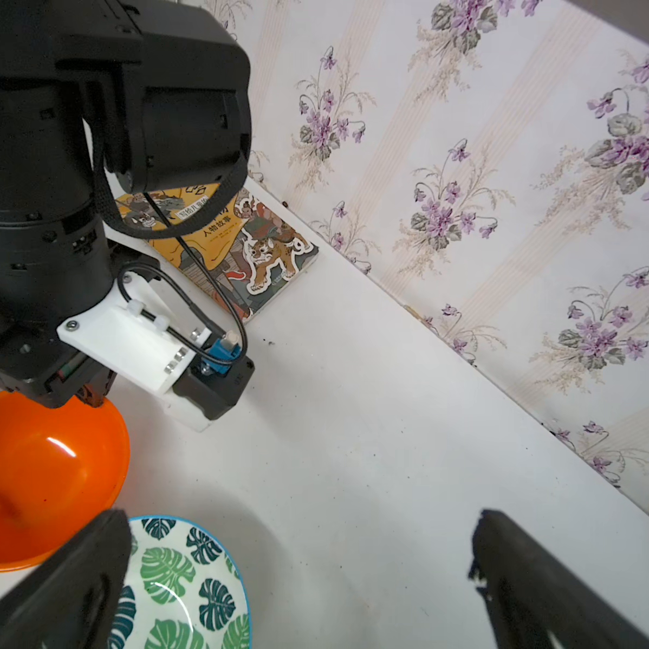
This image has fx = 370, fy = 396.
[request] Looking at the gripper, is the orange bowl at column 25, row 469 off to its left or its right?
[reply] left
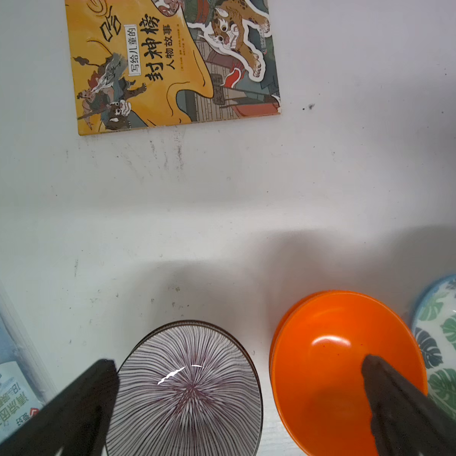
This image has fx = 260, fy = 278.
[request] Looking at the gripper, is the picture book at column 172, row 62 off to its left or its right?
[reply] left
